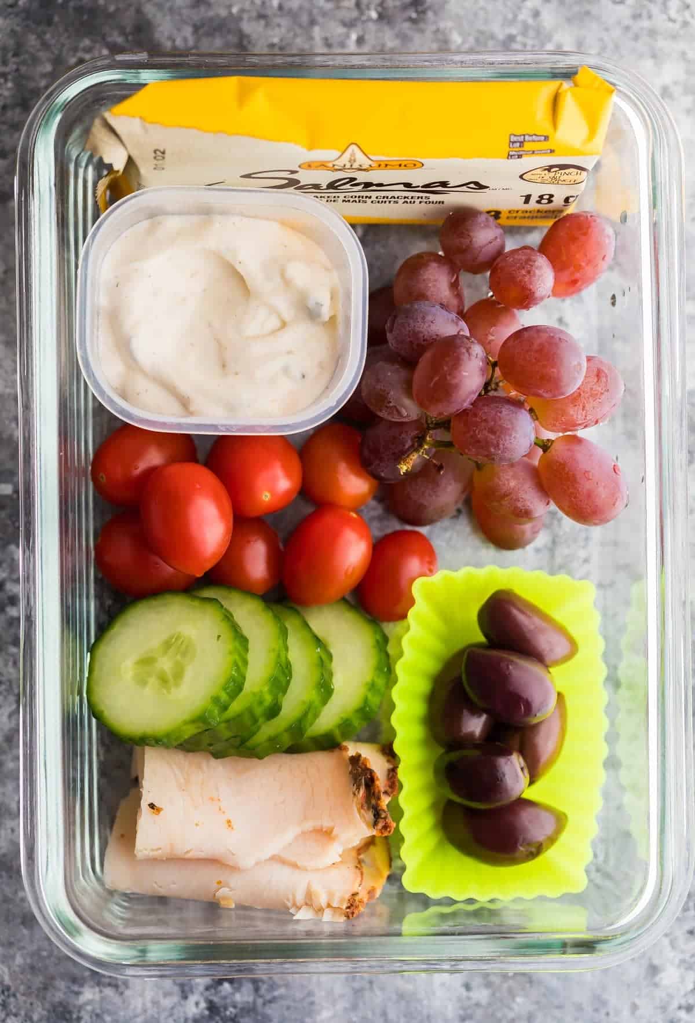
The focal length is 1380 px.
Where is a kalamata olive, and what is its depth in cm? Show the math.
Position in the image: (504, 831)
Edges: (444, 831), (564, 829)
Span in pixels = √((564 − 444)² + (831 − 829)²) = 120 px
Physical span ≈ 3.2 cm
Distance from the camera = focal length × physical span / span in pixels = 1380 × 3.2 / 120 = 36.8 cm
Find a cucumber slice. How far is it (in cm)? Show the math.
Position in the image: (257, 670)
Edges: (241, 744), (259, 597)
Span in pixels = √((259 − 241)² + (744 − 597)²) = 148 px
Physical span ≈ 4.0 cm
Distance from the camera = focal length × physical span / span in pixels = 1380 × 4.0 / 148 = 37.3 cm
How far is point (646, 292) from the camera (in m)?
0.40
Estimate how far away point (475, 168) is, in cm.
37.4
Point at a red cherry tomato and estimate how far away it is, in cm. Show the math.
Position in the image: (186, 517)
Edges: (173, 465), (202, 574)
Span in pixels = √((202 − 173)² + (574 − 465)²) = 113 px
Physical span ≈ 3.0 cm
Distance from the camera = focal length × physical span / span in pixels = 1380 × 3.0 / 113 = 36.6 cm
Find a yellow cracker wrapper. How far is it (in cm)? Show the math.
Position in the image: (365, 141)
Edges: (91, 137), (599, 149)
Span in pixels = √((599 − 91)² + (149 − 137)²) = 508 px
Physical span ≈ 13.5 cm
Distance from the camera = focal length × physical span / span in pixels = 1380 × 13.5 / 508 = 36.7 cm
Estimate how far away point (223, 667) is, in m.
0.36
